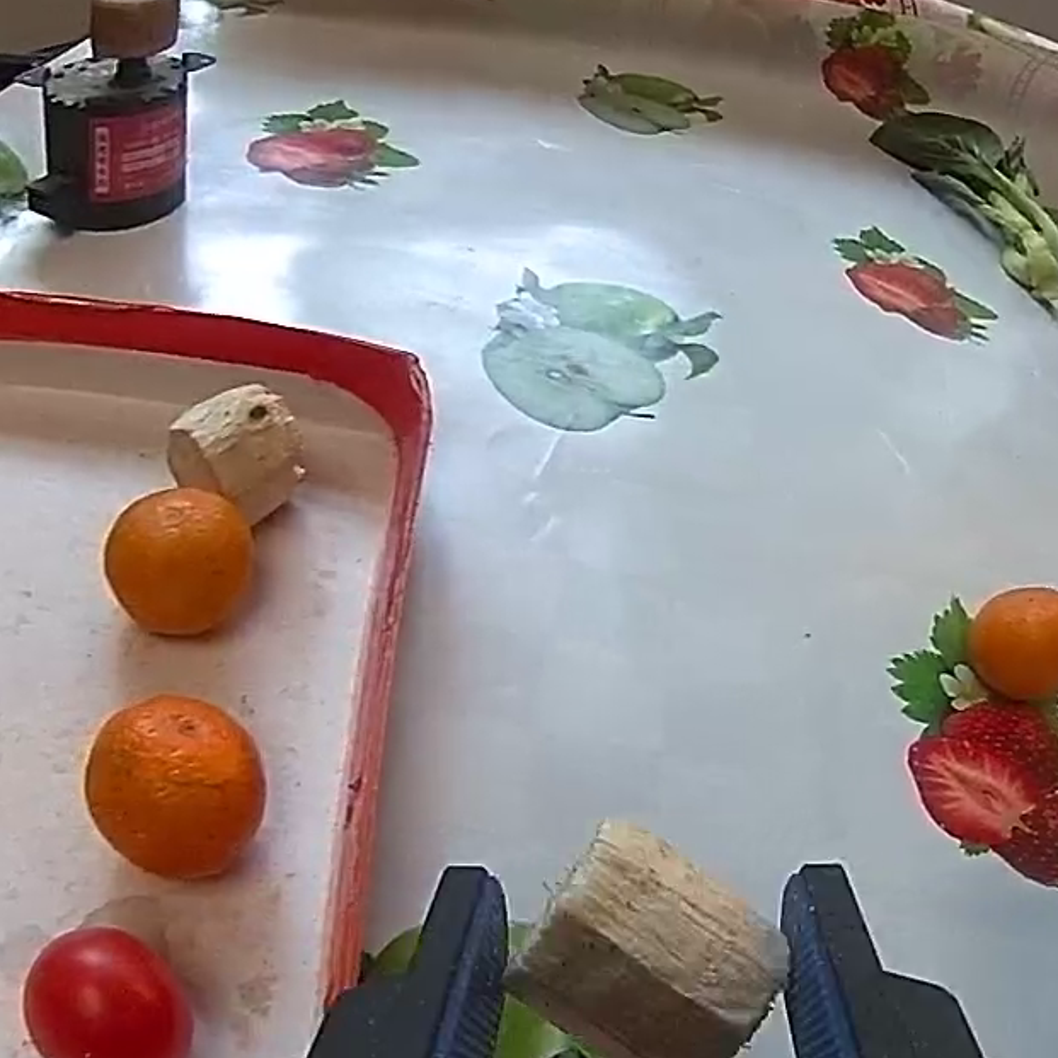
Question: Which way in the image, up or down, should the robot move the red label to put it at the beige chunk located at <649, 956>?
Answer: down

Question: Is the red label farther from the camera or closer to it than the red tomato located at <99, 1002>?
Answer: farther

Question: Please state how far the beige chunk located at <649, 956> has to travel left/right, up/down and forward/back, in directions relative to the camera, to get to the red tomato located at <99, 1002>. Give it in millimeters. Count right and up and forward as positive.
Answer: (-89, -25, 36)

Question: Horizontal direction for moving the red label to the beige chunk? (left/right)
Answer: right

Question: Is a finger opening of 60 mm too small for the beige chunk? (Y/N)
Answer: N

